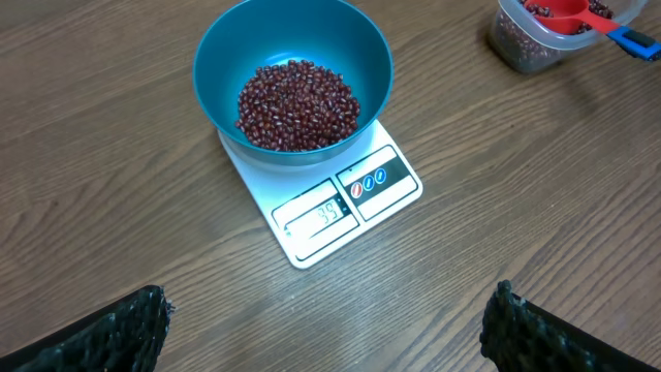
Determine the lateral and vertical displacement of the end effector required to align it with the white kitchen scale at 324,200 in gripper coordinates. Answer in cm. Aligning the claw with the white kitchen scale at 324,200 in the gripper's frame takes 0.7 centimetres to the left and 8.5 centimetres down.
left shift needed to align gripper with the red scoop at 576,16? no
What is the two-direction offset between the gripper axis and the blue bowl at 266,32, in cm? The in-plane displacement from the gripper axis to the blue bowl at 266,32 amounts to 6.5 centimetres to the left and 6.3 centimetres up.
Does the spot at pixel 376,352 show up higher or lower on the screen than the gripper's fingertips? The spot at pixel 376,352 is lower in the picture.
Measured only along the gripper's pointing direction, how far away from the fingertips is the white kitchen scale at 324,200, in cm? 21.7 centimetres forward.
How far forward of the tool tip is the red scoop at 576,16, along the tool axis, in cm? 33.4 centimetres or so.
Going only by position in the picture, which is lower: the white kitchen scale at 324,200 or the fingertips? The fingertips are lower in the picture.
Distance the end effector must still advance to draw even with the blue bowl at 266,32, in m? Around 0.296 metres to go.
